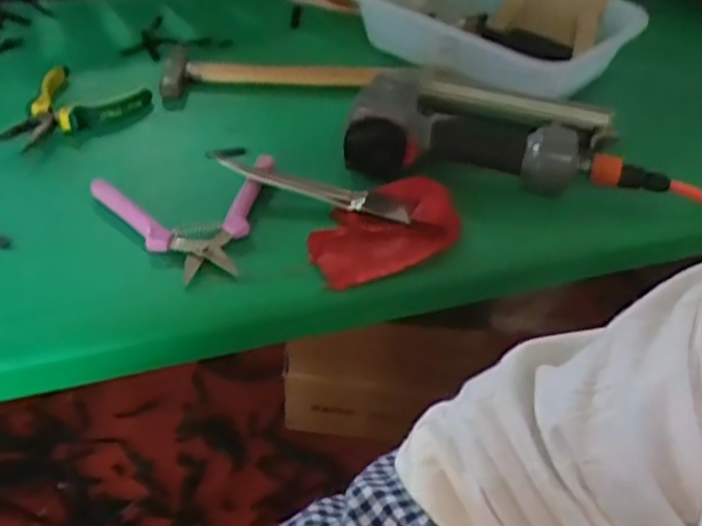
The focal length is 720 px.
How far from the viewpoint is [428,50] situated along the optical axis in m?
0.704

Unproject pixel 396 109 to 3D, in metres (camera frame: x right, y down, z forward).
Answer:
(0.038, -0.131, 0.615)

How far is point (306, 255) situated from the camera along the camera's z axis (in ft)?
1.759

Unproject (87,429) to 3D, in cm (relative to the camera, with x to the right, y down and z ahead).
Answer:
(-34.7, 21.9, 95.1)

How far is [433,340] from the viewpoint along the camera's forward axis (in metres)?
0.816

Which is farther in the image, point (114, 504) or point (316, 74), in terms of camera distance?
point (114, 504)

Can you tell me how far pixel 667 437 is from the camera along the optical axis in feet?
0.739

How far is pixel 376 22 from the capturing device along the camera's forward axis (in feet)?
2.447

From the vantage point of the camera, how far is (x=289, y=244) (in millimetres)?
542

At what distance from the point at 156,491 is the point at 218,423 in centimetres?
12.5

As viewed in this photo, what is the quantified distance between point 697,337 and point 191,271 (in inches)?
14.50

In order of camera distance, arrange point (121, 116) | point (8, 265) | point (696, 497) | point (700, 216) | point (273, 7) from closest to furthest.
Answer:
point (696, 497) < point (8, 265) < point (700, 216) < point (121, 116) < point (273, 7)

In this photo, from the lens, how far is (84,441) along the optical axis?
0.945 metres

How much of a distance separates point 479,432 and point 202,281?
299 millimetres

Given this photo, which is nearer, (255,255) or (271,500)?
(255,255)

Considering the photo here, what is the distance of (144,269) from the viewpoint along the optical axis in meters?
0.533

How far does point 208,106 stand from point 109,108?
0.293 ft

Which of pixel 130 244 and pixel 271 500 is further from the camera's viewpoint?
pixel 271 500

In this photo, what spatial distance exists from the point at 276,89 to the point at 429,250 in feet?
0.781

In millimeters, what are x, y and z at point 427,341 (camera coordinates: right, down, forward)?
(86, 89, 817)

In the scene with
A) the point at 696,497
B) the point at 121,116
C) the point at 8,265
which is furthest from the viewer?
the point at 121,116

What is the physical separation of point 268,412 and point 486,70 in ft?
1.748

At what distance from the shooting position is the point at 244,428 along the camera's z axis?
0.946 m
